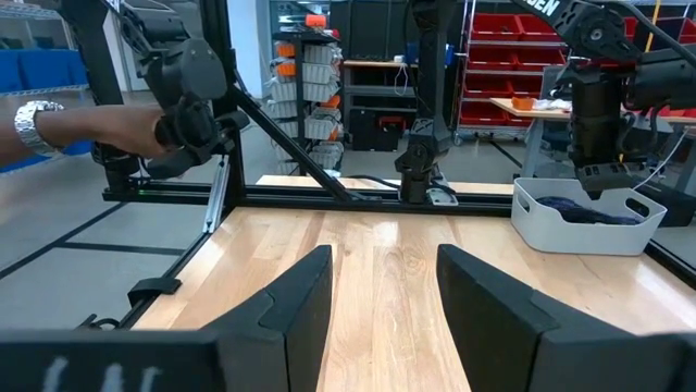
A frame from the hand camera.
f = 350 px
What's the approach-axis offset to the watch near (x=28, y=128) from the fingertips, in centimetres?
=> 27.3 cm
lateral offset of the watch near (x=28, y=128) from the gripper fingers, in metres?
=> Left: 0.350 m
